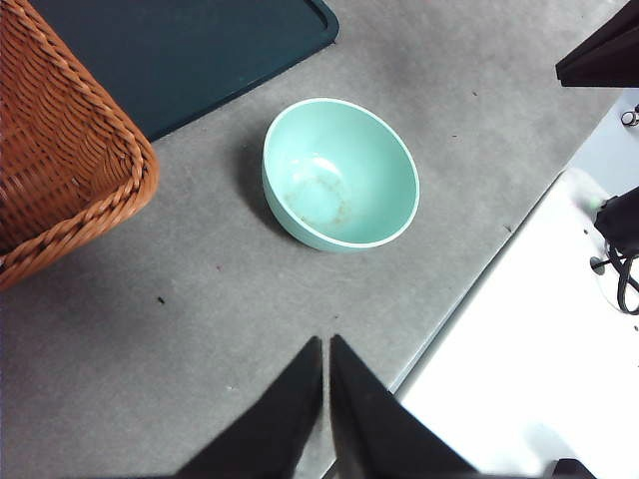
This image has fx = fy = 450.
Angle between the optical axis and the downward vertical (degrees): 31
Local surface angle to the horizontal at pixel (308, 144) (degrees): 67
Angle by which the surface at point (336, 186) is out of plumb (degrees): 78
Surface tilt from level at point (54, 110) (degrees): 66
